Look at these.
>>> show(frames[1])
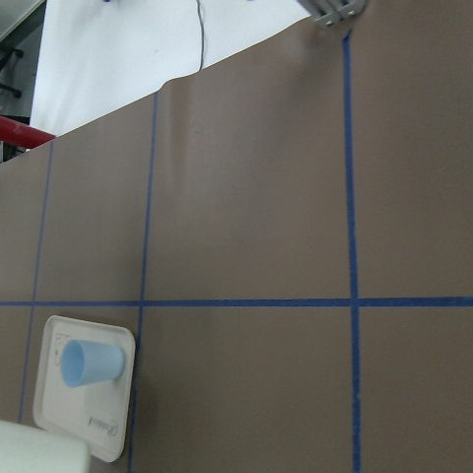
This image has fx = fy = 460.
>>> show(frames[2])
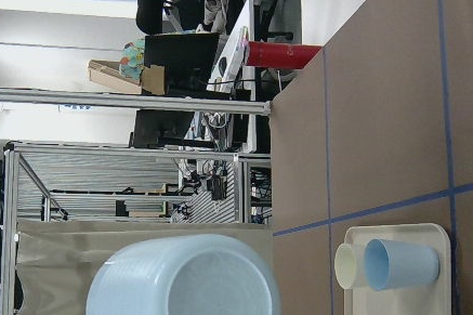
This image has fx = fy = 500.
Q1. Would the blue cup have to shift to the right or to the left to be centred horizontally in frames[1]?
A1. right

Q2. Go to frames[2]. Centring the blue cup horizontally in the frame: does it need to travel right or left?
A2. left

